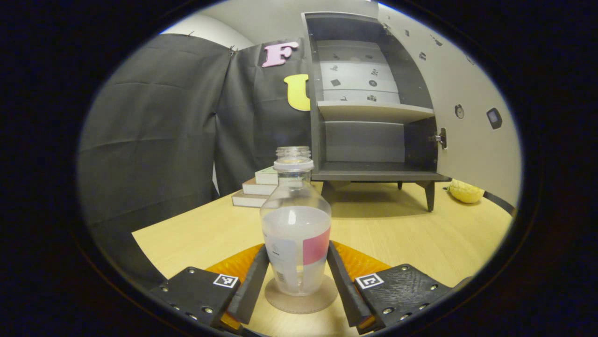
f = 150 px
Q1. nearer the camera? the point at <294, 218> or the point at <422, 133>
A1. the point at <294, 218>

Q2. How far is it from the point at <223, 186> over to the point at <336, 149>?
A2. 0.883 m

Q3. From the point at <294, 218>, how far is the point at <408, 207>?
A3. 0.488 m

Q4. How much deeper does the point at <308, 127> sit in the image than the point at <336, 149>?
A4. 0.222 m

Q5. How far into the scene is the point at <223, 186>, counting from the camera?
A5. 1.043 m

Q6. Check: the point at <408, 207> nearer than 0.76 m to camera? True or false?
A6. true

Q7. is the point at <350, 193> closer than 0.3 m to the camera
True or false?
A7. false

